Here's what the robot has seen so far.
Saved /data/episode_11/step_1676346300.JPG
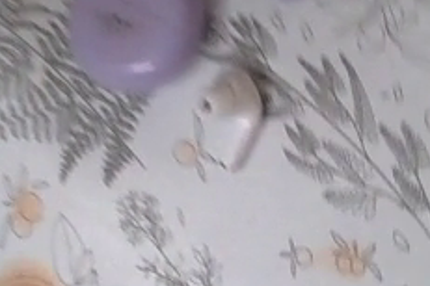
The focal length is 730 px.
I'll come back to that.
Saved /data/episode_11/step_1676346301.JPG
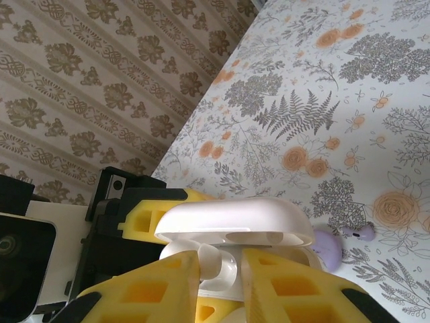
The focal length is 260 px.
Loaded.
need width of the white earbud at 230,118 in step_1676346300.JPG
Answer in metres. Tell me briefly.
roughly 0.022 meters
